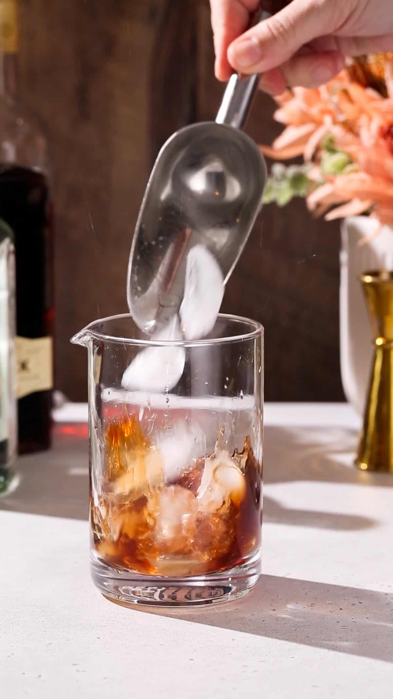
| the metal ice scoop seen at [197, 205] depth | 85.9cm. |
| the ice cube seen at [201, 293] z distance from camera | 81.0cm. |
| measured distance the thick glass base seen at [175, 586] to the metal ice scoop seen at [197, 205] | 24.9cm. |
